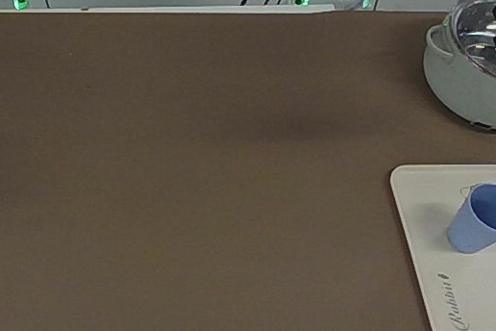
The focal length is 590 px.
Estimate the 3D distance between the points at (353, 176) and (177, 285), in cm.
36.4
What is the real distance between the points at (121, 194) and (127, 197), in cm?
1.1
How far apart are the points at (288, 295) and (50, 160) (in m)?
0.456
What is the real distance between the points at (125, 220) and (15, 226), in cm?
17.7
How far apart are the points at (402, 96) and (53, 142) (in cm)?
65.9
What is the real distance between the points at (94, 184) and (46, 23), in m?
0.397
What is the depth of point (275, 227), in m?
0.964
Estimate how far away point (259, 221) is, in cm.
96.8
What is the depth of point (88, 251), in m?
0.931
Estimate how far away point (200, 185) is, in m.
1.010
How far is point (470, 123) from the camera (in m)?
1.077
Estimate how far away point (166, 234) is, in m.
0.952
